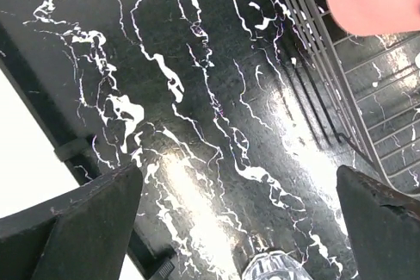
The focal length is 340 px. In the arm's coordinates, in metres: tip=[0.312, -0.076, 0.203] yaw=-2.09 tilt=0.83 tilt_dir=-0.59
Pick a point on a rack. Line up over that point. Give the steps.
Rack: pixel (399, 107)
Where the gripper would land: (226, 139)
Offset right in the image ~ 0.183 m
Offset up in the image ~ 0.036 m
Image right, in the arm's axes = (cos(yaw), sin(yaw)) = (cos(-2.09), sin(-2.09)) = (-0.496, -0.868)
Image up, in the arm's axes = (-sin(yaw), cos(yaw)) = (0.868, -0.496)
Move = offset right * image right + offset up * image up = 0.183 * (-0.496, -0.868) + 0.036 * (0.868, -0.496) = (-0.060, -0.177) m
Goal = tip + move = (0.312, -0.076) + (-0.060, -0.177) = (0.252, -0.253) m
Length of the move = sqrt((-0.060)**2 + (-0.177)**2) = 0.187 m
Lined up to begin with (within 0.02 m)? 0.187 >= 0.02, so no
